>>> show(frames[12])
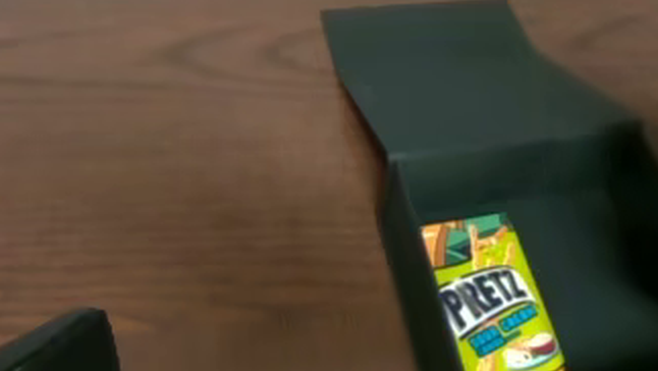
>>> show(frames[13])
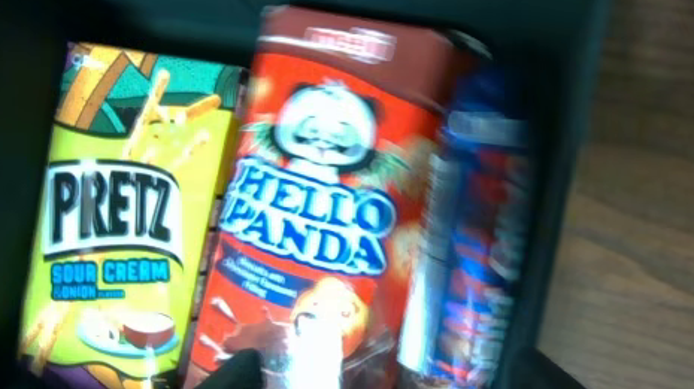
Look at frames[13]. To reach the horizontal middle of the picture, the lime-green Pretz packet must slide right.
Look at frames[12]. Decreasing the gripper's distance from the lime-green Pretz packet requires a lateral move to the right.
